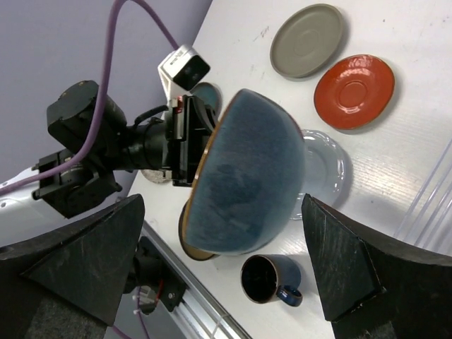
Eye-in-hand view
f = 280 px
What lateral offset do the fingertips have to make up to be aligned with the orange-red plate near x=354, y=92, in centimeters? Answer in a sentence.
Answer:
Centering the tool tip on the orange-red plate near x=354, y=92 calls for a sideways translation of 19.2 cm right.
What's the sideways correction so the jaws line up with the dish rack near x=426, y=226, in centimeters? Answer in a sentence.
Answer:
Centering the tool tip on the dish rack near x=426, y=226 calls for a sideways translation of 24.4 cm right.
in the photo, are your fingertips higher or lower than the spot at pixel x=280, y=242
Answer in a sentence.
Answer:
In the photo, the fingertips appear higher than the spot at pixel x=280, y=242.
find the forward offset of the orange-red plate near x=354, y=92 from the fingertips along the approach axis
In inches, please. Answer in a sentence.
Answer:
The gripper's remaining advance to be level with the orange-red plate near x=354, y=92 is 11.1 in.
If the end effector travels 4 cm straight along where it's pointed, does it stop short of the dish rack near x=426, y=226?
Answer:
Yes.
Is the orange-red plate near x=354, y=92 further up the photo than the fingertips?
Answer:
Yes.
